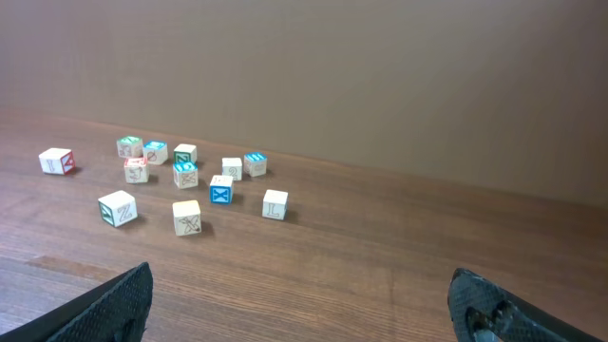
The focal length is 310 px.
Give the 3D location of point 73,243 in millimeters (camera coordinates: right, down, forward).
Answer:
(-255, 83, 342)

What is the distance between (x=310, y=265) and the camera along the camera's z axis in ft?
1.176

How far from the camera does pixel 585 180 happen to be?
575 mm

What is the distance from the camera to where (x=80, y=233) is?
35.7cm

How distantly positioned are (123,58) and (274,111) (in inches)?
12.61

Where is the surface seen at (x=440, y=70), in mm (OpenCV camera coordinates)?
(243, -173, 536)

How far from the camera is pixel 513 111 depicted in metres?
0.544

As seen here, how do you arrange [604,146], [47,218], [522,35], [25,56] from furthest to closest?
[25,56] → [604,146] → [522,35] → [47,218]

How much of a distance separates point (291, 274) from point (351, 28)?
41.7 centimetres

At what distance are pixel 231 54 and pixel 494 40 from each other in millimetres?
457

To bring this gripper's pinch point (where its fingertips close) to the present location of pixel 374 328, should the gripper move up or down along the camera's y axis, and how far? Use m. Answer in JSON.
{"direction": "down", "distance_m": 0.116}

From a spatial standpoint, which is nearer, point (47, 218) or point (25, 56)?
point (47, 218)

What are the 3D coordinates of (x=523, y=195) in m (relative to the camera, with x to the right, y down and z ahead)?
(0.436, 0.050, 0.597)

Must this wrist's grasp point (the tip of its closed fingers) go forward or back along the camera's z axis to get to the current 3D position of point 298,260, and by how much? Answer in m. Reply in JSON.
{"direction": "forward", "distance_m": 0.268}

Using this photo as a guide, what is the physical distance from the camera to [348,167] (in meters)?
0.618

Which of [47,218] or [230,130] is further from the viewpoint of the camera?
[230,130]

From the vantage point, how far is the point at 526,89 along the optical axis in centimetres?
52.7

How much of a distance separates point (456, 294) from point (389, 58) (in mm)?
517

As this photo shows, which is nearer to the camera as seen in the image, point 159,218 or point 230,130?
point 159,218

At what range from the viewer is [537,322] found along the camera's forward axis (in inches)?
2.45

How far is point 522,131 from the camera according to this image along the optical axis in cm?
55.6

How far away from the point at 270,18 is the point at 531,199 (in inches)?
23.39

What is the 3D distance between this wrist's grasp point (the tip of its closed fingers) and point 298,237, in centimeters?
31.0

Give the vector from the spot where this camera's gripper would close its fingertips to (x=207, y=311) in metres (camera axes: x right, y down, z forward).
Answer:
(-0.088, 0.098, 0.193)

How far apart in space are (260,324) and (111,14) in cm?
61.9

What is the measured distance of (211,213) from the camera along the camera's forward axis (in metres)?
0.424

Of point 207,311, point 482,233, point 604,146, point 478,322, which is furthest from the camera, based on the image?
point 604,146
